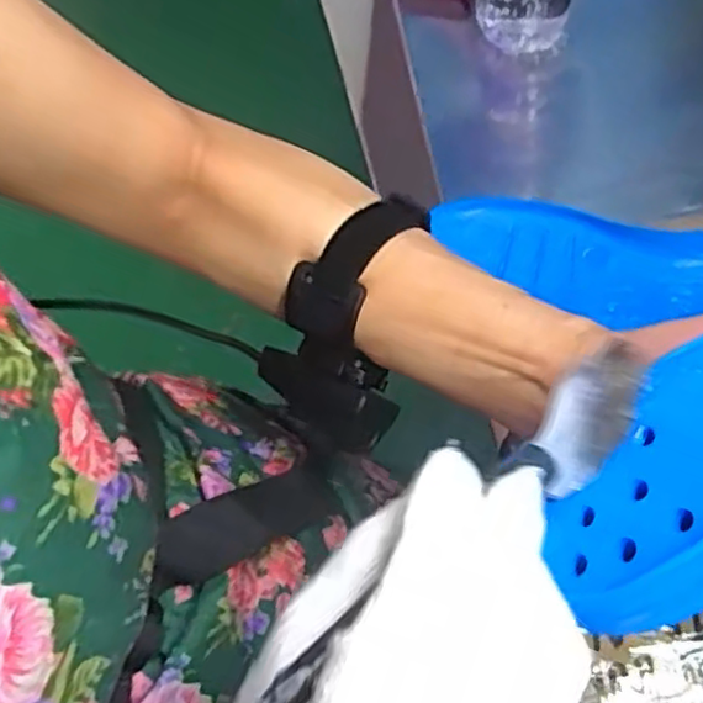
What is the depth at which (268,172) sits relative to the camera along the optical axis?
374 mm

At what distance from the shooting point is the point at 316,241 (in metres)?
0.36

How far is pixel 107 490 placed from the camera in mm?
261

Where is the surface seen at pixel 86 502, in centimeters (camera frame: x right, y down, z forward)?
(-7.7, 4.8, 25.0)

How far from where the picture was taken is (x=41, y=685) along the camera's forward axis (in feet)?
0.77

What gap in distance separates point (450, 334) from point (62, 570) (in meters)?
0.17

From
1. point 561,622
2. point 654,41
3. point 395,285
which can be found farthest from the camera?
point 654,41

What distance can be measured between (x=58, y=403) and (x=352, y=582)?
0.10m

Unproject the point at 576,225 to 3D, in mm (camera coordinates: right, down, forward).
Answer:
(132, -71, 448)

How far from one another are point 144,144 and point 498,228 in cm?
20.2

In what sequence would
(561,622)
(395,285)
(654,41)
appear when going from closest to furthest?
(561,622)
(395,285)
(654,41)

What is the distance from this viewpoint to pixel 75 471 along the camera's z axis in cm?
24.6

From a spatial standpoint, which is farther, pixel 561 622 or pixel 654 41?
pixel 654 41

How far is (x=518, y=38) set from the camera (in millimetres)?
552

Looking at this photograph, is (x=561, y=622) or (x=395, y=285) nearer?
(x=561, y=622)

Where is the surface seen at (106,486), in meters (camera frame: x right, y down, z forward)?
(-0.074, 0.045, 0.261)

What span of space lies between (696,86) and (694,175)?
75mm

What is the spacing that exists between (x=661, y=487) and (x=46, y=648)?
0.649 ft

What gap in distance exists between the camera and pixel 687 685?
34.6 centimetres

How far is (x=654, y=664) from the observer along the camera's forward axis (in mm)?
354

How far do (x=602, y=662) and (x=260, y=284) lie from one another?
0.820 ft

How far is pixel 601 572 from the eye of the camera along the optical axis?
0.811 ft
